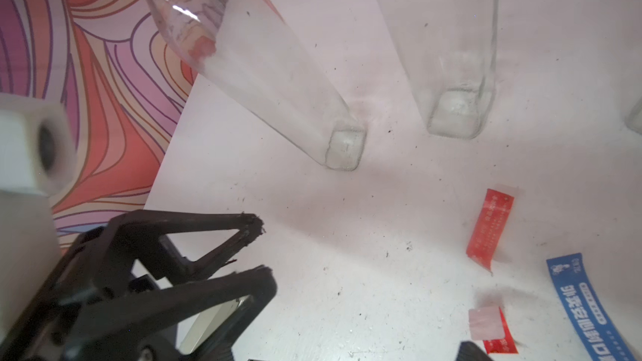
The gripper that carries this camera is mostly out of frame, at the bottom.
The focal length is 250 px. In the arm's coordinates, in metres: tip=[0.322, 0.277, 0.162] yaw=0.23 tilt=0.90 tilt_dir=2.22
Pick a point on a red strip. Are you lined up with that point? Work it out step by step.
Red strip: pixel (504, 345)
Going straight down, the gripper lands at: (426, 328)
Gap right in the image: about 0.059 m
Gap up in the image: about -0.009 m
Image right, in the arm's axes = (cos(yaw), sin(yaw)) = (cos(0.23), sin(0.23)) = (0.974, 0.228)
Image up, in the arm's axes = (-sin(yaw), cos(yaw)) = (-0.228, 0.974)
Move = gap right * image right + gap up * image up = 0.059 * (0.974, 0.228) + (-0.009) * (-0.228, 0.974) = (0.060, 0.005) m
New position = tip + move = (0.322, 0.277) + (0.060, 0.005) = (0.382, 0.282) m
Distance to move = sqrt(0.060^2 + 0.005^2) = 0.060 m
Lined up (within 0.02 m)? 0.060 >= 0.02, so no
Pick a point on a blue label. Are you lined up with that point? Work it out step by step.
Blue label: pixel (613, 359)
Going straight down, the gripper lands at: (426, 328)
Gap right in the image: about 0.120 m
Gap up in the image: about -0.012 m
Image right, in the arm's axes = (cos(yaw), sin(yaw)) = (cos(0.23), sin(0.23)) = (0.974, 0.228)
Image up, in the arm's axes = (-sin(yaw), cos(yaw)) = (-0.228, 0.974)
Move = gap right * image right + gap up * image up = 0.120 * (0.974, 0.228) + (-0.012) * (-0.228, 0.974) = (0.120, 0.016) m
New position = tip + move = (0.322, 0.277) + (0.120, 0.016) = (0.442, 0.293) m
Distance to move = sqrt(0.120^2 + 0.016^2) = 0.121 m
Lined up (within 0.02 m)? 0.121 >= 0.02, so no
